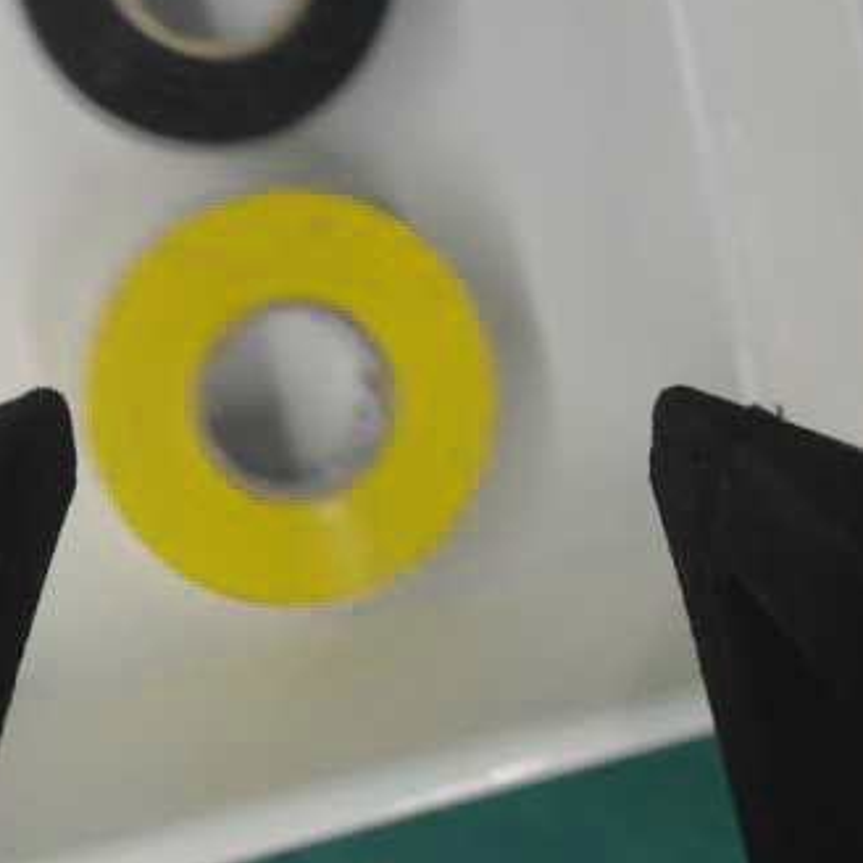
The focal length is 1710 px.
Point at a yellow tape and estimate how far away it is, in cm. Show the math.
Pixel: (293, 395)
Endpoints: (290, 193), (290, 603)
Size in pixels = 603 - 193 = 410 px
Physical size: about 7.3 cm
Depth = focal length * physical size / size in pixels = 1710 * 7.3 / 410 = 30.4 cm
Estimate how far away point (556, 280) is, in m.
0.33
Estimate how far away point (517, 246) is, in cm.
32.9
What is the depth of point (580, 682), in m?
0.34
